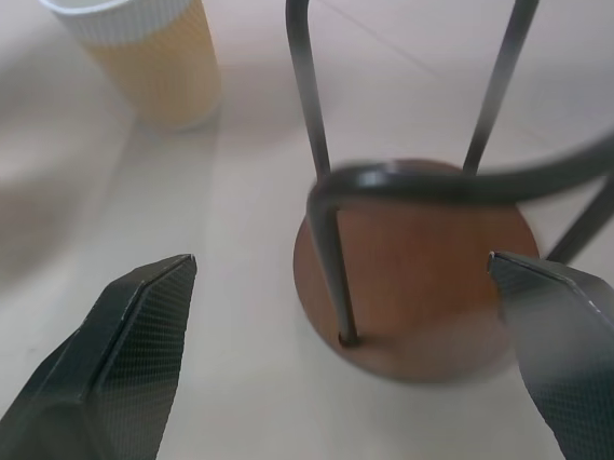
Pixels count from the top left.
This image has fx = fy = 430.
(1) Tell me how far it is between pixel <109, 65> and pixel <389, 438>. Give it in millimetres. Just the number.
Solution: 213
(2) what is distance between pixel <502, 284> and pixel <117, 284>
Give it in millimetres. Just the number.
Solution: 82
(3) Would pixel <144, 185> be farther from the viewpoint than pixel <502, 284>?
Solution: yes
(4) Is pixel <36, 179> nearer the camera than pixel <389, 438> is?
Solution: no
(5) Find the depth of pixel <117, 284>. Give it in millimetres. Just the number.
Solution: 76
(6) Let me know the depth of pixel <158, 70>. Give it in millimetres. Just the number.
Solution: 216
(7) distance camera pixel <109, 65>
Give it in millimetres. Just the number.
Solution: 211
